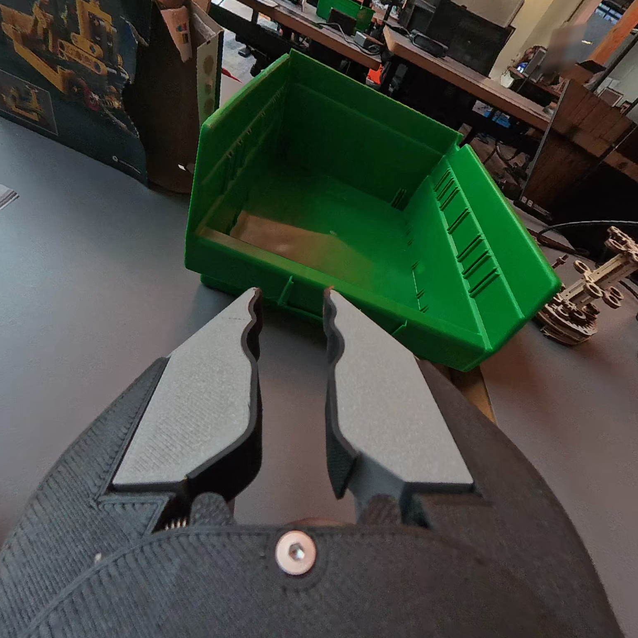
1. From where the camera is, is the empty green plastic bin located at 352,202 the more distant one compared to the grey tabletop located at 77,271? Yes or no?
Yes
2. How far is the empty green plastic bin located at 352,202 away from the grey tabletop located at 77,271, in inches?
12.0 in
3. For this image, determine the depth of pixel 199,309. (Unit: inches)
8.4 in
